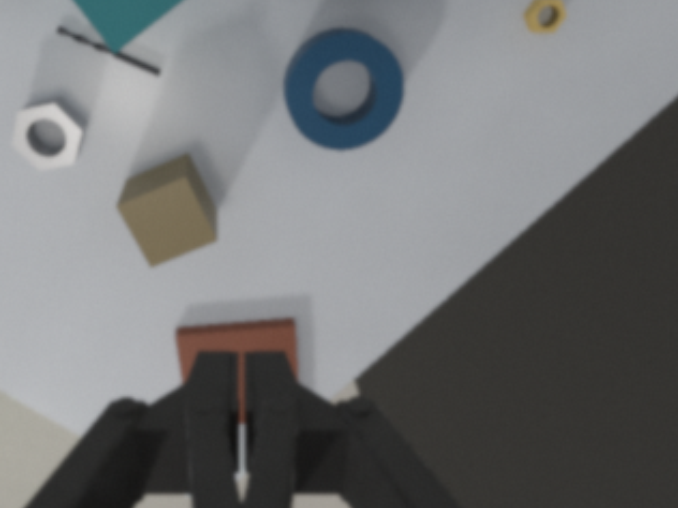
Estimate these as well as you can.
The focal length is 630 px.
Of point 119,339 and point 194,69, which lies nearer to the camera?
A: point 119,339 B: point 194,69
B

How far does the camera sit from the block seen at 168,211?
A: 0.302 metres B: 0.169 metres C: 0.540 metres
A

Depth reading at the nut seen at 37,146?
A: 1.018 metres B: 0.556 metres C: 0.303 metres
C

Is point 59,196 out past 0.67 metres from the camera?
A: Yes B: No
B

